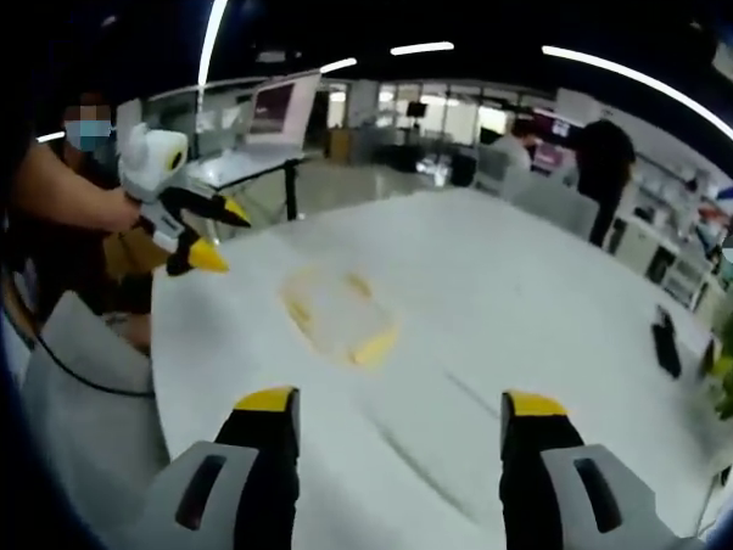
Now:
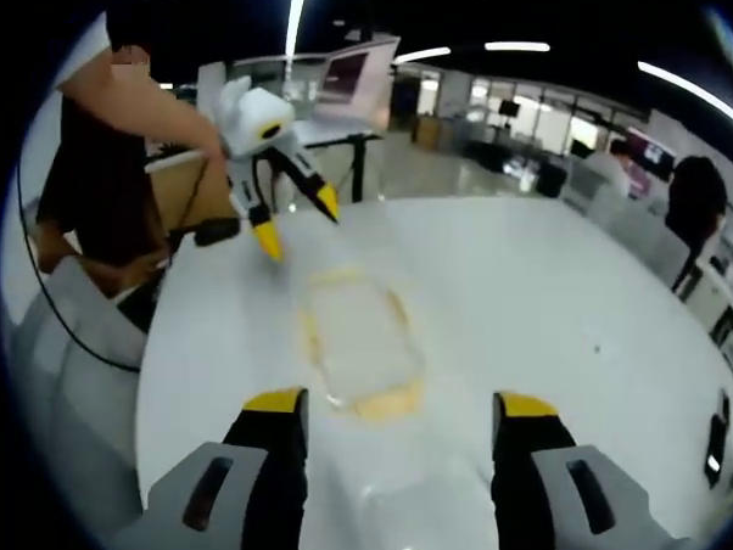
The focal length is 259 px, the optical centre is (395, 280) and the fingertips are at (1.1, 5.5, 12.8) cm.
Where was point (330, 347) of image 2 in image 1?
[314, 321]
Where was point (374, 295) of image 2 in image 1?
[337, 281]
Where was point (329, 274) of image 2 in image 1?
[293, 273]
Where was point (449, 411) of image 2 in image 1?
[423, 347]
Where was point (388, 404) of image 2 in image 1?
[373, 349]
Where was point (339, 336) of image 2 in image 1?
[318, 313]
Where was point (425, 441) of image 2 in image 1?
[414, 372]
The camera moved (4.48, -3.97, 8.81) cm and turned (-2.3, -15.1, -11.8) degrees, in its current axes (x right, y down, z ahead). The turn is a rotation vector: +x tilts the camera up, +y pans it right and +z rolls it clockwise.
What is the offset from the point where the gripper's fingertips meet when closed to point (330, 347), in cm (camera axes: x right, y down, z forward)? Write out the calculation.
Same point in image 1: (314, 321)
Lens distortion: small
Without the rotation = (314, 321) rotated by (2.3, 15.1, 11.8) degrees = (379, 299)
Shift in x = 379 - 330 = 49 px
Pixels from centre = 379 - 395 = -16 px
Depth = (focal length · move right - pixels from centre · move ahead) / shift = (259 · 4.48 - (-16) · 8.81) / 49 = (1160.32 - (-140.96)) / 49 = 1301.28 / 49 = 26.6 cm
Right of the camera ≈ -6.9 cm
Down from the camera ≈ 7.2 cm
From the fingertips = (right, down, depth) - fingertips = (-6.9, 7.2, 26.6) - (1.1, 5.5, 12.8) = (-8.0, 1.7, 13.8) cm
Between the fingers? no
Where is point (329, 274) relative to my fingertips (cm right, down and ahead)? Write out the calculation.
Same point in image 1: (293, 273)
Lens distortion: too large to triangulate
Depth ≈ 35.0 cm
Right of the camera ≈ -9.1 cm
Down from the camera ≈ -0.9 cm
From the fingertips = (right, down, depth) - fingertips = (-9.1, -0.9, 35.0) - (1.1, 5.5, 12.8) = (-10.2, -6.4, 22.2) cm
Between the fingers? no
